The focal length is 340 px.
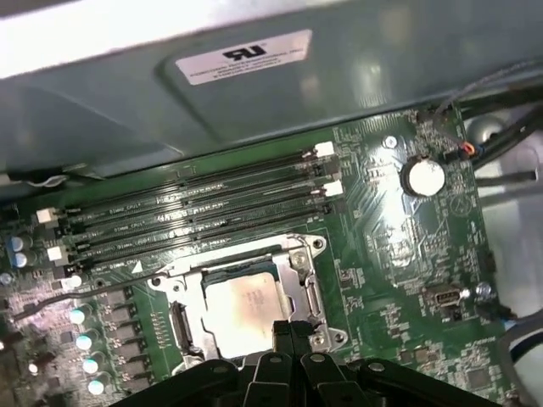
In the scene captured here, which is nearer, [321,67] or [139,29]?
[139,29]

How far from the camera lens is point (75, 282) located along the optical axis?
0.18 m

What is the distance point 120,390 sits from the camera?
0.19 m

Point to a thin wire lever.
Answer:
(110,287)

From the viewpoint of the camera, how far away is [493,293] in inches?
7.63

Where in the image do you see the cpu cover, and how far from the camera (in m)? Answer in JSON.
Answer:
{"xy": [299, 254], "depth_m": 0.185}

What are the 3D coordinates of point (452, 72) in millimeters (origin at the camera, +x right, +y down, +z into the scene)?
(76, -56, 138)

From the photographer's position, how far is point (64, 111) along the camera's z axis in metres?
0.09

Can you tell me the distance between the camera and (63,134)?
0.11 m

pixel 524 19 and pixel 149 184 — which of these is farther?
pixel 149 184

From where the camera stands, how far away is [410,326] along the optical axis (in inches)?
7.65

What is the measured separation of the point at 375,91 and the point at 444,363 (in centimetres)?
16.1

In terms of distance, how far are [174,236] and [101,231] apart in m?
0.04

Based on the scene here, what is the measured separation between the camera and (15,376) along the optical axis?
192 millimetres

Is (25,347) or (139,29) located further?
(25,347)

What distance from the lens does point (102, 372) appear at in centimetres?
19.3

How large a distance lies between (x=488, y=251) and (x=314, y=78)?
15.5 centimetres

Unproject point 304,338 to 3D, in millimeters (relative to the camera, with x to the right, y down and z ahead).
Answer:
(14, 53, 136)

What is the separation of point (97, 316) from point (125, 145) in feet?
0.36
